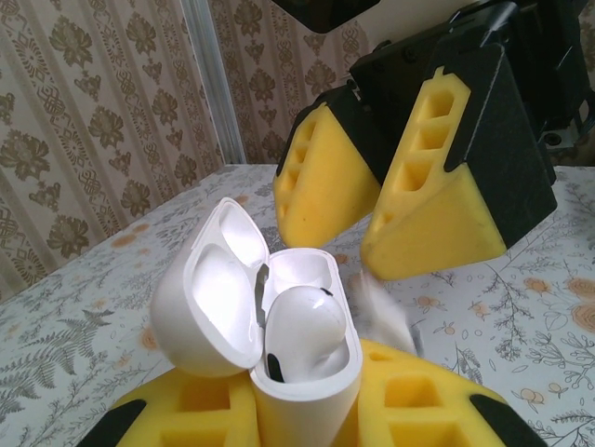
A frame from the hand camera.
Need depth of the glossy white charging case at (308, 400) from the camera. About 5.8cm.
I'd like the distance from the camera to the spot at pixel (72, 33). About 56.6cm.
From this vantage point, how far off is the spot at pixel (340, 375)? About 6.2cm.
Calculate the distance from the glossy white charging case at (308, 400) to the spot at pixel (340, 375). About 0.7cm.
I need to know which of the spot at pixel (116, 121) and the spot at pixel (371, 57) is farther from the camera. The spot at pixel (116, 121).
